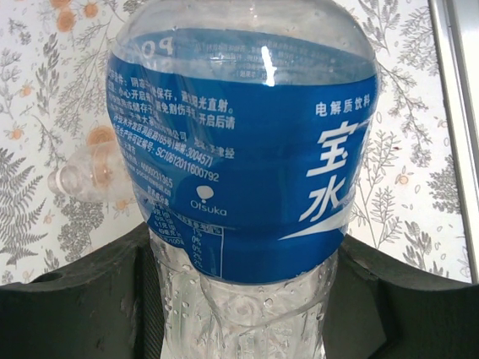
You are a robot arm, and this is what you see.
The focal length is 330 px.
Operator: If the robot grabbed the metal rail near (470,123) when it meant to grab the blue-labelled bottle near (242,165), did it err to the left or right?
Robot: Right.
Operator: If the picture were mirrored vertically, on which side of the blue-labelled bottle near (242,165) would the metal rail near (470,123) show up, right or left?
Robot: Right.
